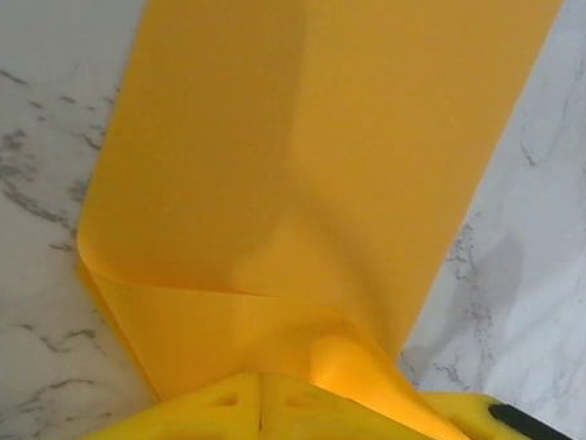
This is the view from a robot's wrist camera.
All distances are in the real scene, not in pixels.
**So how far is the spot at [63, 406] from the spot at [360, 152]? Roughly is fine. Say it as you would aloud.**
Sixty-six millimetres

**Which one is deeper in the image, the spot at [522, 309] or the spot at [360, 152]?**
The spot at [522, 309]

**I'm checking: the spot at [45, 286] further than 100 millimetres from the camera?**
No

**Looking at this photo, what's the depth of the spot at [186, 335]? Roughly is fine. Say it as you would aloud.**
Seventy-nine millimetres

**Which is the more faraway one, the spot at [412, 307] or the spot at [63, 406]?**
The spot at [412, 307]

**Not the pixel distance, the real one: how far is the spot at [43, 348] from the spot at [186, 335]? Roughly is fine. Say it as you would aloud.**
Twenty-two millimetres

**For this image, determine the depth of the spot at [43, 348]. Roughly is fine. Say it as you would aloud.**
Sixty-two millimetres

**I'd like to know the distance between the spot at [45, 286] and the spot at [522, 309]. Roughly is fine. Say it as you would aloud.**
Two hundred millimetres

